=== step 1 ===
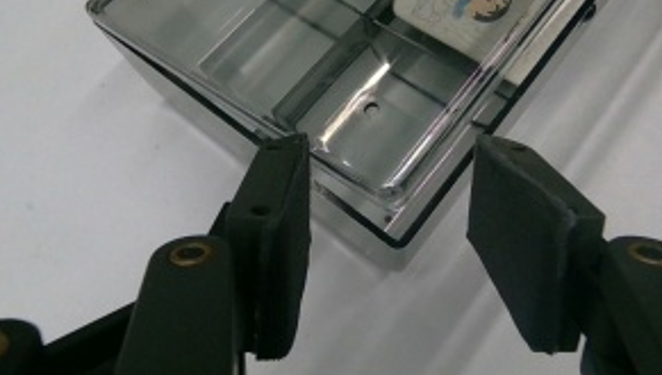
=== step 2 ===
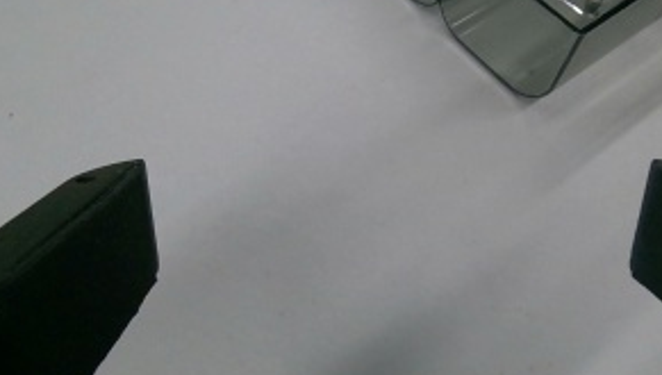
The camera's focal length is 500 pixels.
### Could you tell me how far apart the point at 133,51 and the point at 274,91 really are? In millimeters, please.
That's roughly 65 mm.

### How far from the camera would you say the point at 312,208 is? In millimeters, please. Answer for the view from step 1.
It's about 170 mm away.

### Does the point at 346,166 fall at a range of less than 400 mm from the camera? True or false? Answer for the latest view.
true

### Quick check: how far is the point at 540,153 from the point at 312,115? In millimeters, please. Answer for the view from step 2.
About 86 mm, straight-line.

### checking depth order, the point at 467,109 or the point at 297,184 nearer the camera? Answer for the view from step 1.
Going with the point at 297,184.

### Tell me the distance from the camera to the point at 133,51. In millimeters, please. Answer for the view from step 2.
210 mm.

